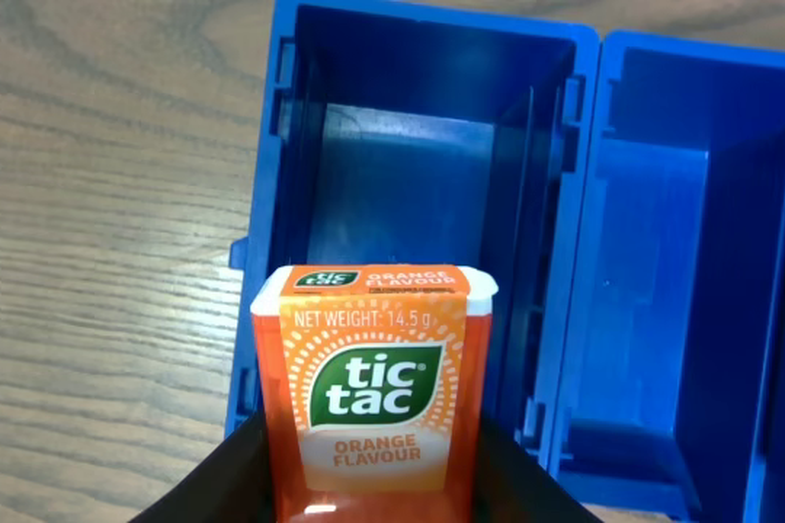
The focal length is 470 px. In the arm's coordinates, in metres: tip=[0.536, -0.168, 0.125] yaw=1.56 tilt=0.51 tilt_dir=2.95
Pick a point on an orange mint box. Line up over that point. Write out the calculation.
Orange mint box: pixel (377, 384)
Going straight down, the gripper lands at: (364, 437)
Offset right in the image: about 0.001 m
Offset up in the image: about 0.016 m
Image right, in the arm's axes = (cos(yaw), sin(yaw)) = (cos(1.56), sin(1.56)) = (0.011, 1.000)
Image up, in the arm's axes = (-sin(yaw), cos(yaw)) = (-1.000, 0.011)
Move = offset right * image right + offset up * image up = 0.001 * (0.011, 1.000) + 0.016 * (-1.000, 0.011) = (-0.016, 0.001) m
Goal = tip + move = (0.536, -0.168) + (-0.016, 0.001) = (0.520, -0.167) m
Length of the move = sqrt((-0.016)^2 + 0.001^2) = 0.016 m
Already lined up (within 0.02 m)? 0.016 < 0.02, so yes
